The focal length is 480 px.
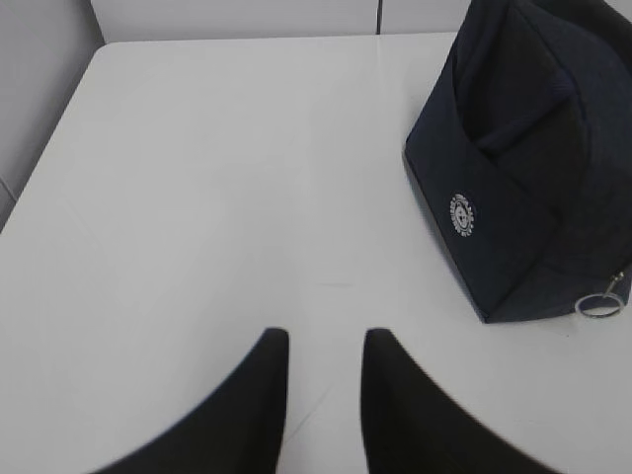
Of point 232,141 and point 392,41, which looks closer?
point 232,141

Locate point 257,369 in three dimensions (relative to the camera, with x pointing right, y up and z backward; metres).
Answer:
(-0.011, -0.028, -0.092)

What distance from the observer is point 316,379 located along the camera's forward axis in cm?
35.1

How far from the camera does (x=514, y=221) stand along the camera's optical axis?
32.5 cm

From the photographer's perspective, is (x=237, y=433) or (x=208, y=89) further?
(x=208, y=89)

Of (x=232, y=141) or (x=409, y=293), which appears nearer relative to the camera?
(x=409, y=293)

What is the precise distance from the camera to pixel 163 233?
0.447m

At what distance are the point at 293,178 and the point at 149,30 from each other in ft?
1.242

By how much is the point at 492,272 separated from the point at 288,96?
1.138 feet

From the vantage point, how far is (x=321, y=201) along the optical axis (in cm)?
47.2

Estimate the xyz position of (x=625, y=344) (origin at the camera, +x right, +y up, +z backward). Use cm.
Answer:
(23.2, -9.3, -36.7)

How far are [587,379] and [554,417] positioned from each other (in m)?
0.041

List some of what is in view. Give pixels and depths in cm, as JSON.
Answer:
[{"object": "lunch bag", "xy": [528, 158], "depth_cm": 31.1}]

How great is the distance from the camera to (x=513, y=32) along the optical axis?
0.340 m

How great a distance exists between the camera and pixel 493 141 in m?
0.342

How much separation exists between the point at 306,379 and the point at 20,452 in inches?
7.61

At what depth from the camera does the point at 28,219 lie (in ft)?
1.511

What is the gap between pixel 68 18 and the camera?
0.647 m
